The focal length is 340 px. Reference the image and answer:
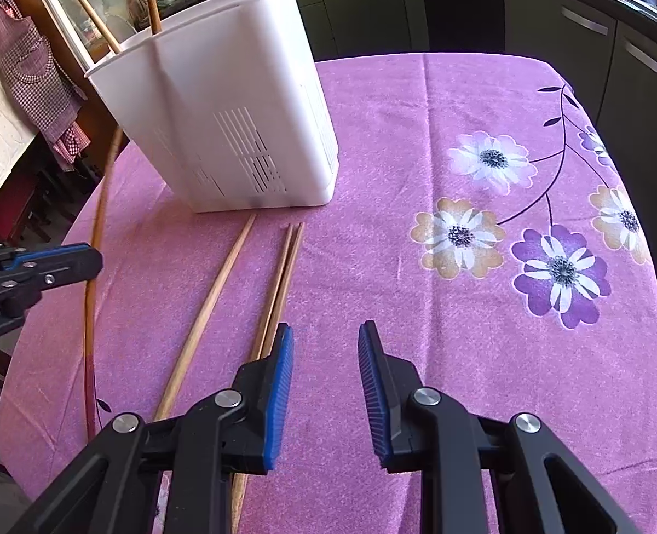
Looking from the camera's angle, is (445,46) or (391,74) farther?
(445,46)

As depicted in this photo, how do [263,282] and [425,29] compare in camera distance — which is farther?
[425,29]

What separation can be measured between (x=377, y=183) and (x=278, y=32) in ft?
0.458

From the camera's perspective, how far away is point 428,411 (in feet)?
0.241

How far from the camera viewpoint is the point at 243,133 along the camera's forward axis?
0.193m

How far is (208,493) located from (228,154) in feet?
0.669

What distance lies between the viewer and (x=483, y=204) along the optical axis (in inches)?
8.51

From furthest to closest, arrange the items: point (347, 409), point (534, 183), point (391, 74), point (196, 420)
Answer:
point (391, 74)
point (534, 183)
point (347, 409)
point (196, 420)

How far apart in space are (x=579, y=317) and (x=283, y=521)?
20.1 cm

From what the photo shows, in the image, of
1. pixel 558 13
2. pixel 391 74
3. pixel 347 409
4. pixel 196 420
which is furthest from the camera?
pixel 558 13

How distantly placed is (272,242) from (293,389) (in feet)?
0.354

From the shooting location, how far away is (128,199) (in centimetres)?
33.2

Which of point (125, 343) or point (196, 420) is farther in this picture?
point (125, 343)

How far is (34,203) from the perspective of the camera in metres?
1.308

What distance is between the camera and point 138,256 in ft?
0.898

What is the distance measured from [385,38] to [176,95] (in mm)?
1731

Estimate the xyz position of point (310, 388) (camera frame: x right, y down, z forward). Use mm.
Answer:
(-10, 68, 180)

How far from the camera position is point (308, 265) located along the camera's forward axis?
224mm

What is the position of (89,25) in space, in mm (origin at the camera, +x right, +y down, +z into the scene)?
(-946, -947, 817)

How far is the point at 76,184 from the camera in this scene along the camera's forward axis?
1829 millimetres

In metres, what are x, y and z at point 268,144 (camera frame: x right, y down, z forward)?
(-0.037, -0.076, 0.199)

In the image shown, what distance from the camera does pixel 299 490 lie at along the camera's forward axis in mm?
149

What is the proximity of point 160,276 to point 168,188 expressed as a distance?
11.7 centimetres
